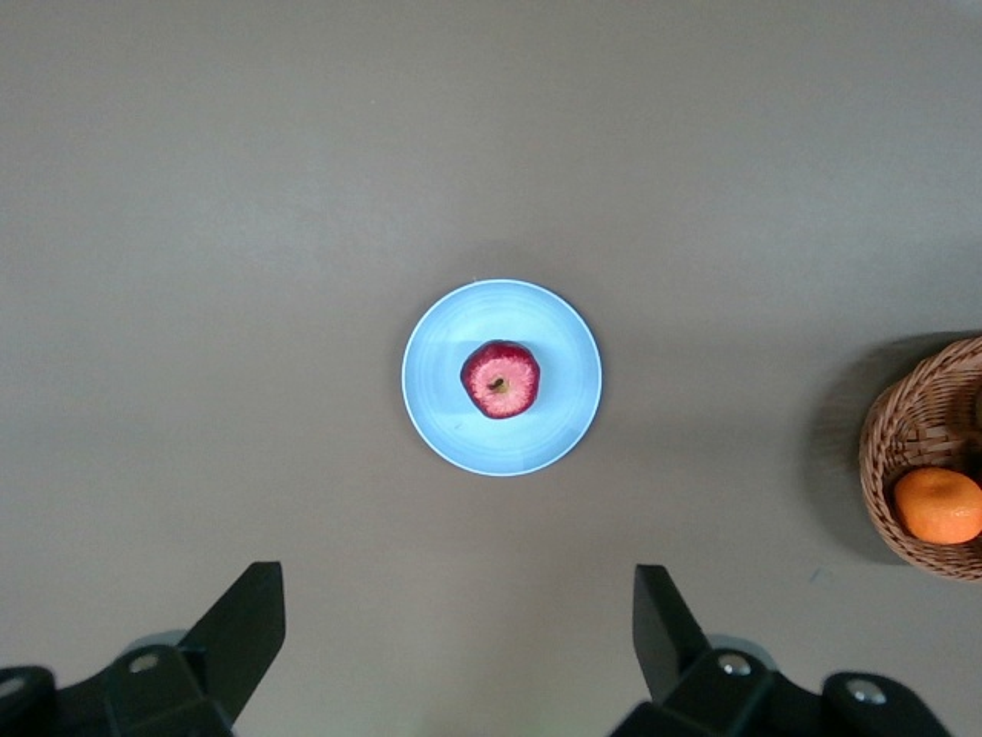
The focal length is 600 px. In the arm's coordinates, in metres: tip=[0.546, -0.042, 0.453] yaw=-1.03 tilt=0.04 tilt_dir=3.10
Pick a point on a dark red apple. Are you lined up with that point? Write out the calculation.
Dark red apple: at (499, 375)
Where the gripper would land: (494, 392)
Gap right in the image ≈ 0.005 m
Gap up in the image ≈ 0.016 m
Image right, in the arm's axes = (cos(yaw), sin(yaw)) = (cos(-1.03), sin(-1.03)) = (0.515, -0.857)
Image up, in the arm's axes = (-sin(yaw), cos(yaw)) = (0.857, 0.515)
Move = gap right · image right + gap up · image up = 0.005 · (0.515, -0.857) + 0.016 · (0.857, 0.515) = (0.016, 0.004) m
Goal = tip + move = (0.546, -0.042) + (0.016, 0.004) = (0.562, -0.038) m
Length of the move = √(0.016² + 0.004²) = 0.016 m
Lined up (within 0.02 m)? 0.016 < 0.02, so yes
